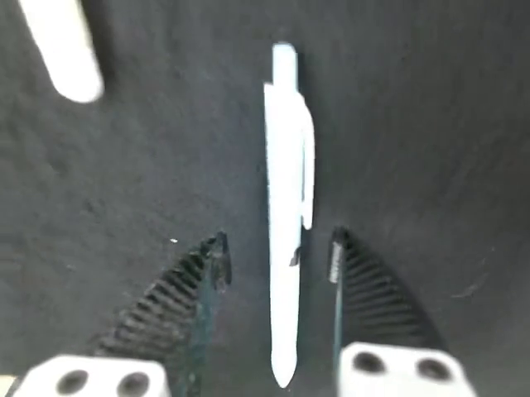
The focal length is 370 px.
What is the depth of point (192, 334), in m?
0.089
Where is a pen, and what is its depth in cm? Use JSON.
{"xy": [290, 136], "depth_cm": 11.7}
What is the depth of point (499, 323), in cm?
16.3
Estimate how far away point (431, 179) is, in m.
0.128
